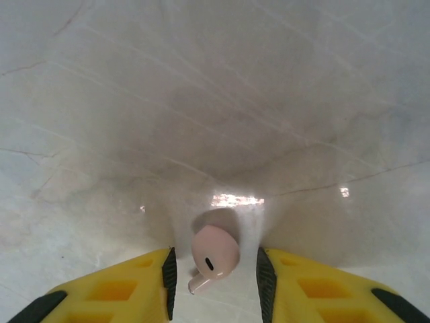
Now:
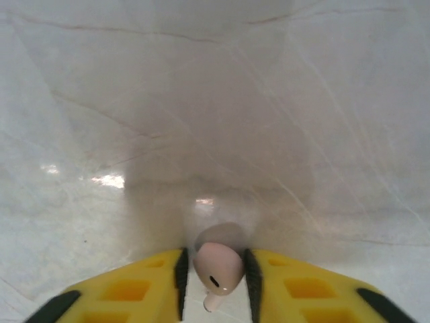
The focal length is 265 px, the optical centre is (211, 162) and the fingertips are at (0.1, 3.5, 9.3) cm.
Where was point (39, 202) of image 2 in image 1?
[16, 234]
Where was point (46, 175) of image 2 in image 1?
[7, 211]
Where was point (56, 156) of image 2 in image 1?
[3, 194]
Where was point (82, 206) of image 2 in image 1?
[44, 228]
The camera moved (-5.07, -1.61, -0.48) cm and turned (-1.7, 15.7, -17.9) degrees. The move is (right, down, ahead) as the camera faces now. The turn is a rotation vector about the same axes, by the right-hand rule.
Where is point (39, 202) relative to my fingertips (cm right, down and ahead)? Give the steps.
Match in image 1: (16, 234)
Lens distortion: small
Without the rotation = (16, 234) rotated by (1.7, -15.7, 17.9) degrees = (-144, 151)
Disparity in x = -144 - 39 = -183 px
Pixels from centre = -144 - 211 = -355 px
Depth = (focal length * move right - pixels from centre * move ahead) / disparity = (265 * (-5.07) - (-355) * (-0.48)) / (-183) = (-1343.55 - 170.4) / (-183) = -1513.95 / (-183) = 8.3 cm
Right of the camera = (x - centre x) * depth / focal length = (39 - 211) * 8.3 / 265 = -5.4 cm
Down from the camera = (y - centre y) * depth / focal length = (202 - 162) * 8.3 / 265 = 1.3 cm
From the fingertips = (right, down, depth) - fingertips = (-5.4, 1.3, 8.3) - (0.1, 3.5, 9.3) = (-5.5, -2.2, -1.0) cm
Between the fingers? no
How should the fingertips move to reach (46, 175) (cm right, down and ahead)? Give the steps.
Match in image 1: (7, 211)
Lens distortion: small
Without the rotation = (7, 211) rotated by (1.7, -15.7, 17.9) degrees = (-150, 118)
Disparity in x = -150 - 46 = -196 px
Pixels from centre = -150 - 211 = -361 px
Depth = (focal length * move right - pixels from centre * move ahead) / disparity = (265 * (-5.07) - (-361) * (-0.48)) / (-196) = (-1343.55 - 173.28) / (-196) = -1516.83 / (-196) = 7.7 cm
Right of the camera = (x - centre x) * depth / focal length = (46 - 211) * 7.7 / 265 = -4.8 cm
Down from the camera = (y - centre y) * depth / focal length = (175 - 162) * 7.7 / 265 = 0.4 cm
From the fingertips = (right, down, depth) - fingertips = (-4.8, 0.4, 7.7) - (0.1, 3.5, 9.3) = (-4.9, -3.1, -1.6) cm
Between the fingers? no
